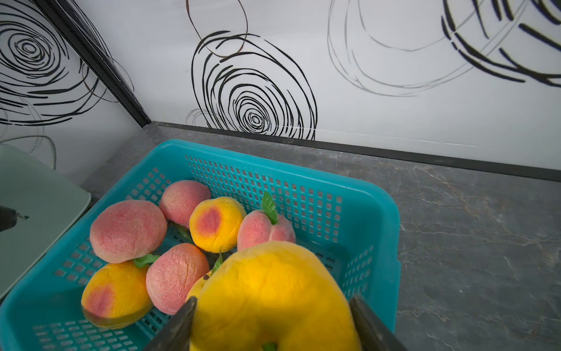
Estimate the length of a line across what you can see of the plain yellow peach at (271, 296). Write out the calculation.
Actual size ~ 6.2 cm
Edges: (196, 296), (344, 296)
Size in the image = 344 - 196 = 148 px
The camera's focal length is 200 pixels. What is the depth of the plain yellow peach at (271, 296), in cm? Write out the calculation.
Depth = focal length * actual size / size in the image = 200 * 6.2 / 148 = 8.4 cm
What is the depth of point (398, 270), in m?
0.145
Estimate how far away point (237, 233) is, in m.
0.246
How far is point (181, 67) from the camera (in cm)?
45.6
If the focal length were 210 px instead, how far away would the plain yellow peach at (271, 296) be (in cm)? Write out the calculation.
Depth = focal length * actual size / size in the image = 210 * 6.2 / 148 = 8.8 cm
